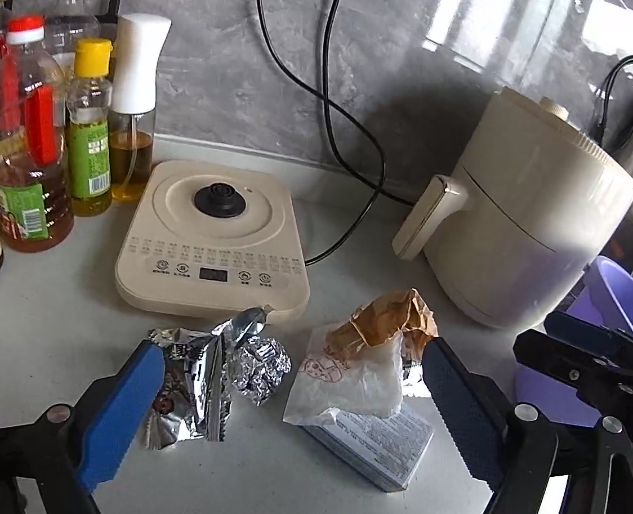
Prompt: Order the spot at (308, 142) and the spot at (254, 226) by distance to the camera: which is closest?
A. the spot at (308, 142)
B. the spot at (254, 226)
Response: B

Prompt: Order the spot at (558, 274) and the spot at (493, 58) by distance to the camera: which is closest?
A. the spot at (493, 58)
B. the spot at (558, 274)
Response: B

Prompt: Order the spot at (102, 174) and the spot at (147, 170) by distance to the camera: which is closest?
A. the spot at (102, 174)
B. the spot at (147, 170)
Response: A

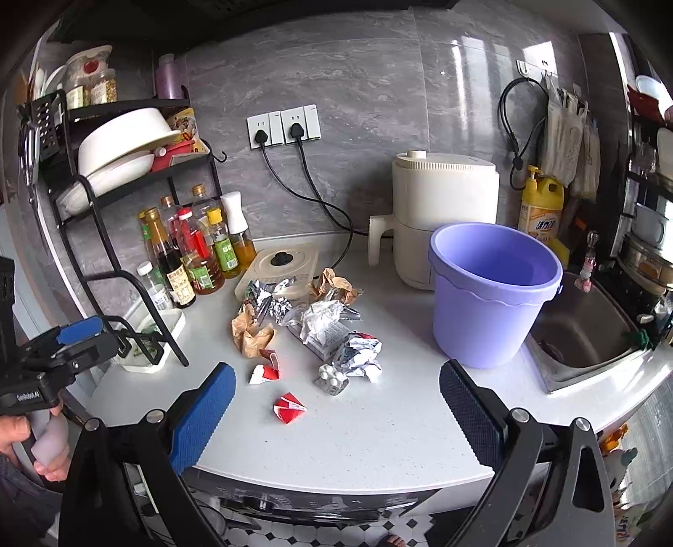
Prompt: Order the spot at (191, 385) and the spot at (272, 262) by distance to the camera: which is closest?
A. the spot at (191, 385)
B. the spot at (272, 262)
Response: A

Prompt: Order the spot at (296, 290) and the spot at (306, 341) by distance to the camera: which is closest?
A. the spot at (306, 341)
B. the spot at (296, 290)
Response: A

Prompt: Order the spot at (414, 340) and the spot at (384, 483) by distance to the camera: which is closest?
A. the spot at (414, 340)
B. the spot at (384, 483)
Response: B

